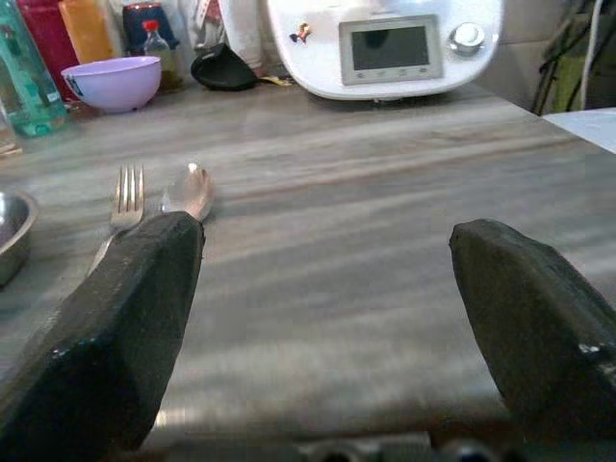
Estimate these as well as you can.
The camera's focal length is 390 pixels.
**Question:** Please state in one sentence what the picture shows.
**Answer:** The picture shows a grey, wood-patterned tabletop holding a fork, a spoon and various household items, viewed between two dark gripper fingers.

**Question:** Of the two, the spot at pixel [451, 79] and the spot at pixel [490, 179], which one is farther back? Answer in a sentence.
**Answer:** The spot at pixel [451, 79], it's more distant.

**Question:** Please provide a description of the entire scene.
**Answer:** A grey, streaked tabletop extends away from two dark gripper fingers, with a metal fork and spoon lying towards the left and part of a metal bowl at the left edge. At the back stand a purple bowl, several bottles and containers, a black scoop-like utensil, and a white appliance with a display and a round knob. A light-coloured wall is visible behind these items.

